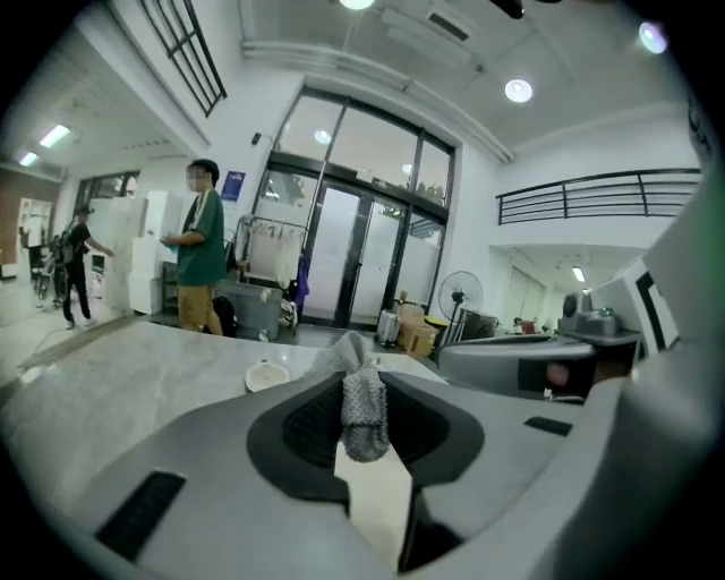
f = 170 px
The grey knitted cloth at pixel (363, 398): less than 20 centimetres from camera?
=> Yes.
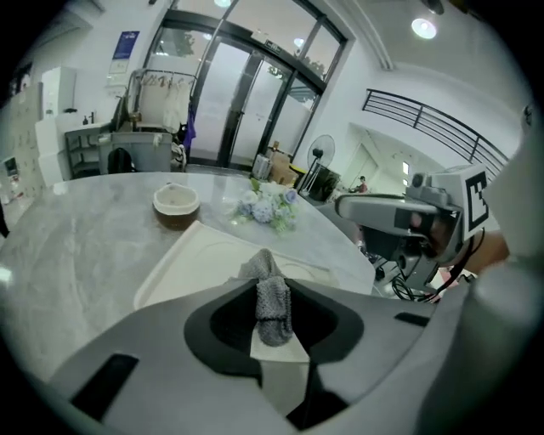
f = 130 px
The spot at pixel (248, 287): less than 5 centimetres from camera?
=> No.
